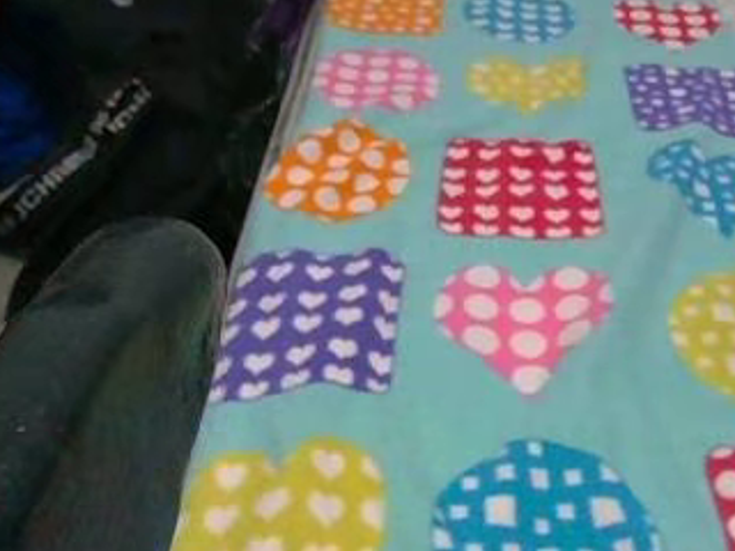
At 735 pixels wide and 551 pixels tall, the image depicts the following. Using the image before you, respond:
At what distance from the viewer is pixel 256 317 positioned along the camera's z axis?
0.65m

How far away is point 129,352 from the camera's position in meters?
0.08

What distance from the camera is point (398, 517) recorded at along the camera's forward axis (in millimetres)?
521

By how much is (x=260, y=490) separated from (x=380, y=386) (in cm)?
10.4

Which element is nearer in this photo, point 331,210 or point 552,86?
point 331,210

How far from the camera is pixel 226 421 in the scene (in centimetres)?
58.1

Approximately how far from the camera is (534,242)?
71.8cm

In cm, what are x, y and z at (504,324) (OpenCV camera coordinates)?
(9.6, 3.4, 64.7)

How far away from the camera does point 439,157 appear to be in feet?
2.64

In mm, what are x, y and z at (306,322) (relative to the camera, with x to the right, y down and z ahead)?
(-40, 31, 638)

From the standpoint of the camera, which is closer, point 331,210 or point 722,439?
point 722,439

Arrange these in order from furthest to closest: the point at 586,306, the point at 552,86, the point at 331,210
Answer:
the point at 552,86 > the point at 331,210 > the point at 586,306

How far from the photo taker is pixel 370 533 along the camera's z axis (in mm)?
513

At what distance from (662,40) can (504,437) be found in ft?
2.02

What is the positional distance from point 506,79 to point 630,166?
0.18 metres

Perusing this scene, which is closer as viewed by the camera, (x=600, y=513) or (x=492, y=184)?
(x=600, y=513)

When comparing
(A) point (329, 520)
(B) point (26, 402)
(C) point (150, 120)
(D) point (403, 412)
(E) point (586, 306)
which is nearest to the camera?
(B) point (26, 402)

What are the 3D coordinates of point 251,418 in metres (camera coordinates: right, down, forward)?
(-0.068, 0.086, 0.577)

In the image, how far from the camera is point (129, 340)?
76 millimetres

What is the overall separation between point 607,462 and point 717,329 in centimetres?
15.6

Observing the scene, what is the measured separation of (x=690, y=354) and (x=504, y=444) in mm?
159

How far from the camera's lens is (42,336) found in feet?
0.24

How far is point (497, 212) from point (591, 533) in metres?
0.30
